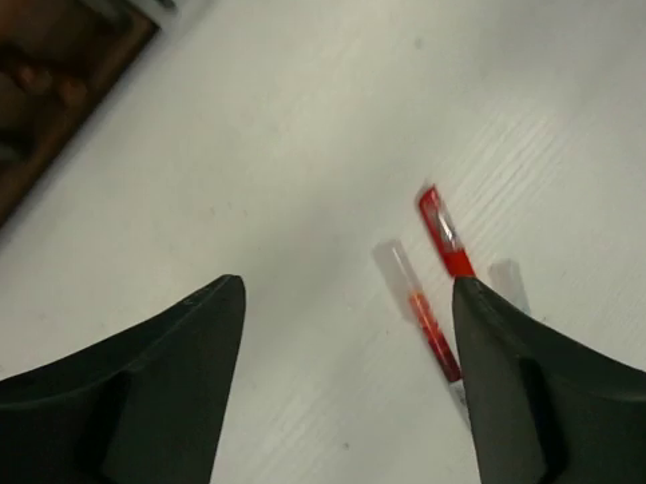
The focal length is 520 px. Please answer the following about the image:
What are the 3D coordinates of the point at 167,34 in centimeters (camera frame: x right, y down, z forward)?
(-7.7, -10.3, 26.3)

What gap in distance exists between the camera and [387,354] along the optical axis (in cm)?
28.5

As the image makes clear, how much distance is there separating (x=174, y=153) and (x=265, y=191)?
0.049 m

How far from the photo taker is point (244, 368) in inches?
11.17

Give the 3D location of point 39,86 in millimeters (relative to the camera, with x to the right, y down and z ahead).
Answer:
(-110, -61, 210)

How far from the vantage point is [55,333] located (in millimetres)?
279

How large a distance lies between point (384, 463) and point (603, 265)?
6.54 inches

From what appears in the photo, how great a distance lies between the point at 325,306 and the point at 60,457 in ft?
0.719

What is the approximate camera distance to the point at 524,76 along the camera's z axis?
26.9 cm

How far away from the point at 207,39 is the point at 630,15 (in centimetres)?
22.6

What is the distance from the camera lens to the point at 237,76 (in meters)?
0.266

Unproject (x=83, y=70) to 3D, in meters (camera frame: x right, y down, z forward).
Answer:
(-0.106, -0.076, 0.238)

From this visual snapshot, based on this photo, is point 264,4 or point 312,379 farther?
point 312,379

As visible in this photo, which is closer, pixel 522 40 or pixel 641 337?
pixel 522 40

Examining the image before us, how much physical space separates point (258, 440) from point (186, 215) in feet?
0.415

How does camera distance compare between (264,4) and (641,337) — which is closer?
(264,4)

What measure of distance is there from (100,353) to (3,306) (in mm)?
222

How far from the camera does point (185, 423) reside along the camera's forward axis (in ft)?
0.342

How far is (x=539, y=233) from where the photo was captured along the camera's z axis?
27.9 centimetres

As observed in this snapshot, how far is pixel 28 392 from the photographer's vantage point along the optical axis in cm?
6.9

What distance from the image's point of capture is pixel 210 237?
0.902 feet
